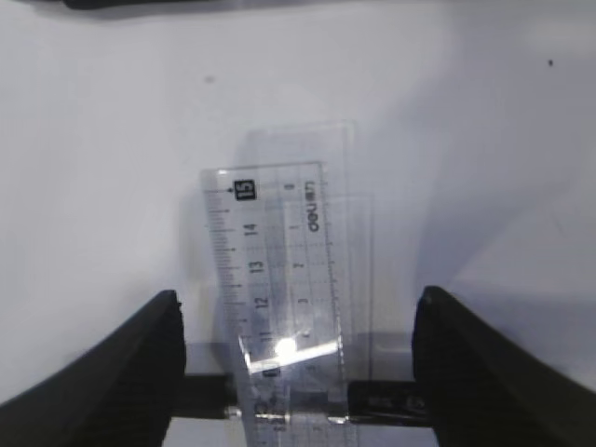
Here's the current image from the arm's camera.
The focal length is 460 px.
> To aim straight at the ruler at [279, 279], how far up or down in the gripper frame should the gripper travel?
Just 1.0cm up.
> How far is the ruler at [279, 279] laterally from where the fingertips are?
Close to 0.4cm to the left.
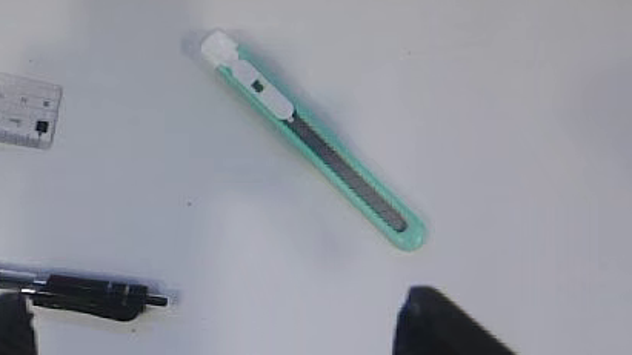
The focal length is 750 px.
> How far is the green knife at [312, 137] laterally from where the fingertips are?
Close to 4.8cm to the right.
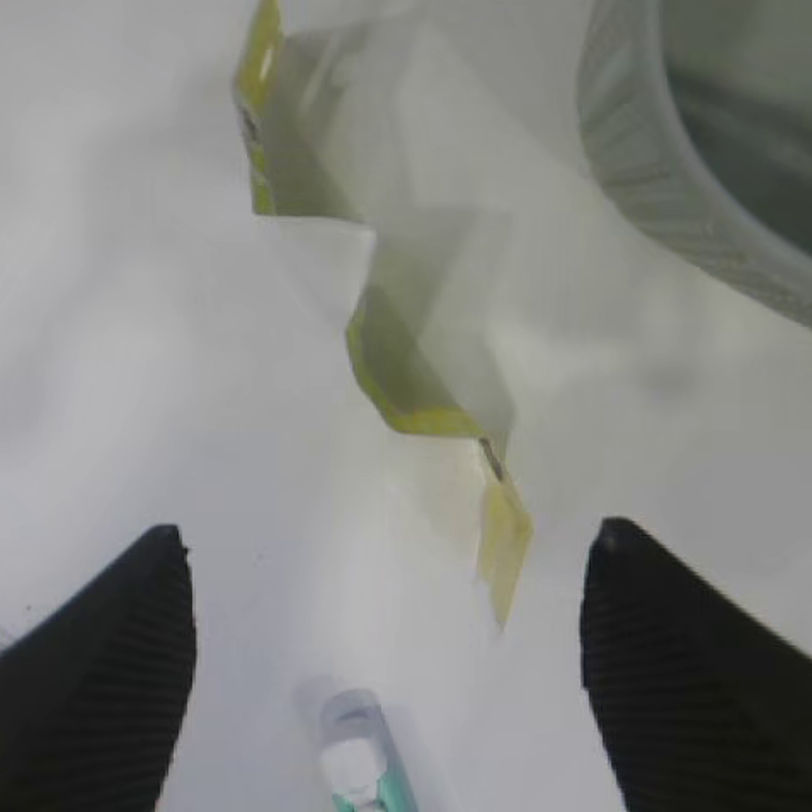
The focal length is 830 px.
> How far is the green-and-white pen at [353, 751] laterally from where the fingertips are?
Close to 0.6cm to the left.
